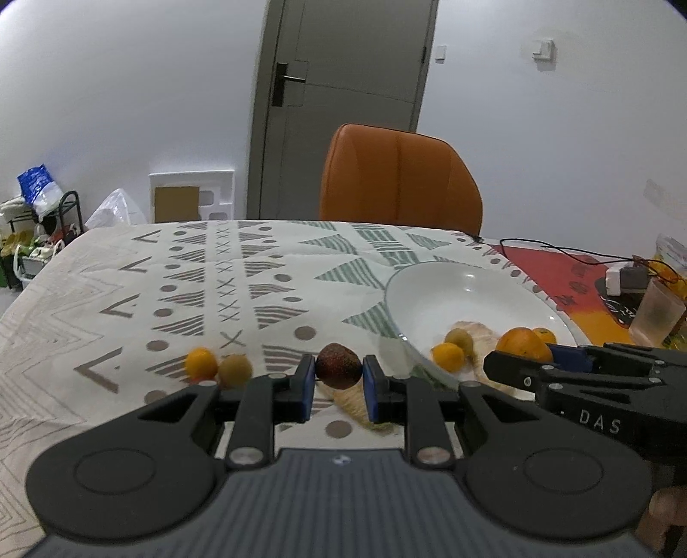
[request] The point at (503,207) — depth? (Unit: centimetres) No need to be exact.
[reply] 107cm
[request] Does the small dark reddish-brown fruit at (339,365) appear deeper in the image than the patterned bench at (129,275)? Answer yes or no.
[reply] No
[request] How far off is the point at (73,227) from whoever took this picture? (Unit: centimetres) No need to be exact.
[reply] 126cm
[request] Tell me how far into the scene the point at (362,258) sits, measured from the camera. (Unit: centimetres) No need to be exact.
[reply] 40cm
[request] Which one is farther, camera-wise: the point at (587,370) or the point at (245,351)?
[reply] The point at (245,351)
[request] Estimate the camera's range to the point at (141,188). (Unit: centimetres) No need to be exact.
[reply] 137cm
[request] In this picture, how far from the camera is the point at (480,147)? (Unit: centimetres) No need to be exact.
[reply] 116cm
